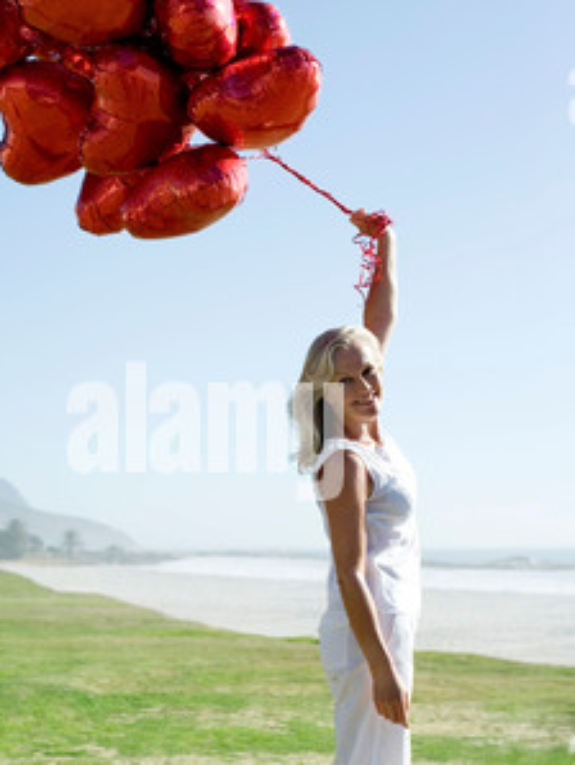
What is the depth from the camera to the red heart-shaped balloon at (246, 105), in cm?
344.9
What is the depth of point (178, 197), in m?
3.50
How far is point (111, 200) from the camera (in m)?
3.84
